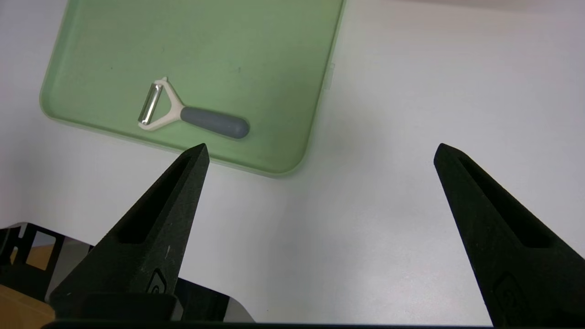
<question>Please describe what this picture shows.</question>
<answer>The picture shows a white tabletop viewed from above, with a grey-handled peeler lying on a green tray and two black gripper fingers extending into view from the lower left and right.</answer>
<question>How far from the camera would you say the green tray located at 137,41 is? Report lengths in millimeters.</question>
<answer>~393 millimeters.</answer>
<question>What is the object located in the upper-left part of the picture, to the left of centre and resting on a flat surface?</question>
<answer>A peeler with a grey handle</answer>
<question>Find the real distance, not the image one, between the green tray located at 137,41 and the spot at pixel 152,276. Report lengths in millimeters.</question>
<answer>~413 millimeters.</answer>
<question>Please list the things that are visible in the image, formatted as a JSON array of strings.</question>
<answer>["green tray", "peeler with a grey handle", "white tabletop", "black gripper fingers"]</answer>
